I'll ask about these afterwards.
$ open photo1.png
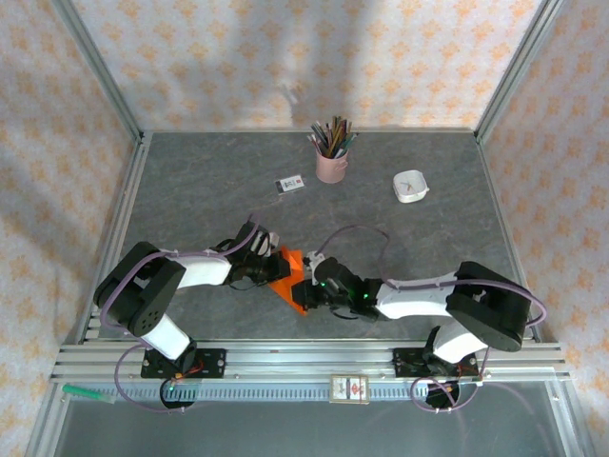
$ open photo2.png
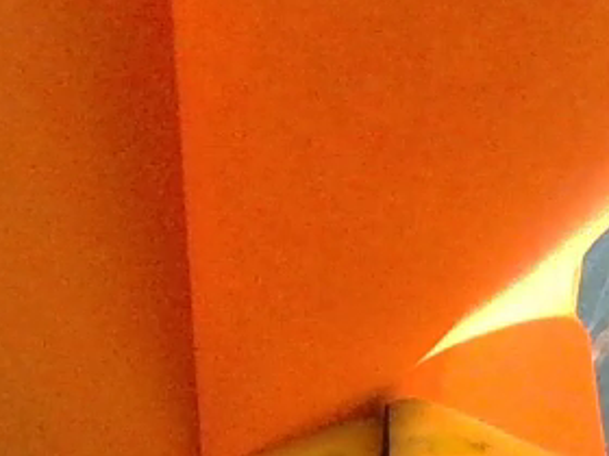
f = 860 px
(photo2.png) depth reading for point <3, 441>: 7cm
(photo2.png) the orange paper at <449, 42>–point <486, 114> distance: 1cm
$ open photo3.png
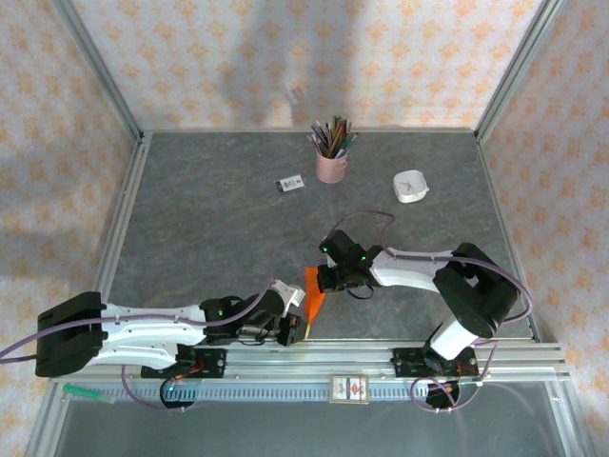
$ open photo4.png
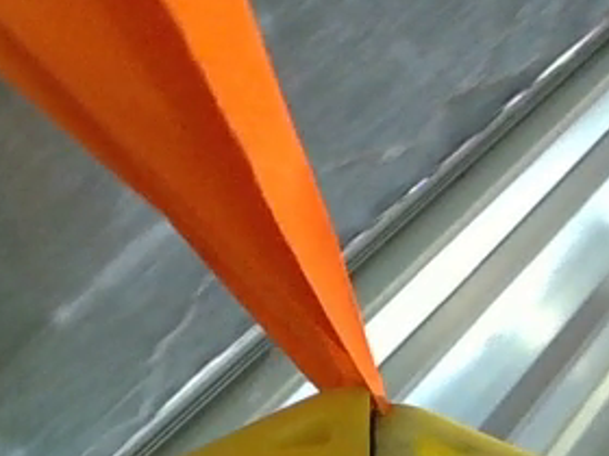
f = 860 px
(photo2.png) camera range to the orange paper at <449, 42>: 8cm
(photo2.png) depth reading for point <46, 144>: 6cm
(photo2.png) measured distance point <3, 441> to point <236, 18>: 4cm
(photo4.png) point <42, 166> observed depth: 13cm
